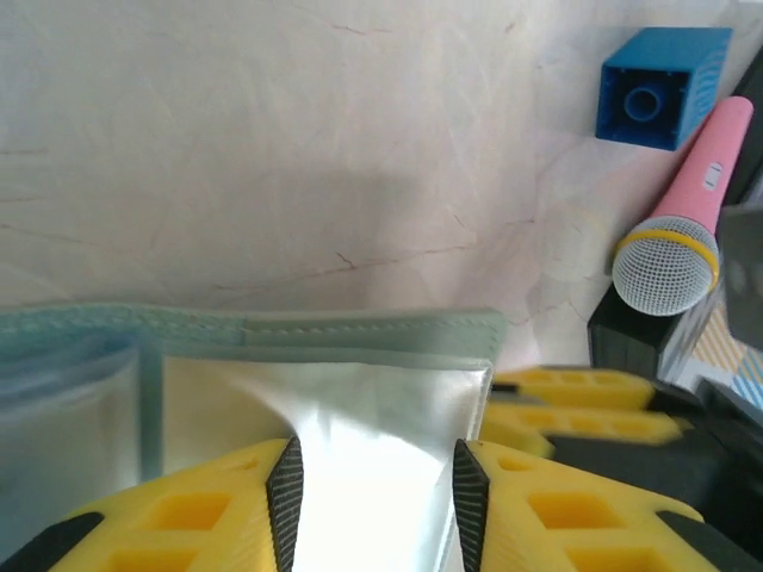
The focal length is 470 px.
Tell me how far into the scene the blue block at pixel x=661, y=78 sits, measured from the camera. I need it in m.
0.170 metres

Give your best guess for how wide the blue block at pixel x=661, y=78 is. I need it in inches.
1.8 inches

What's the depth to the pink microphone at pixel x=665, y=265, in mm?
246 millimetres

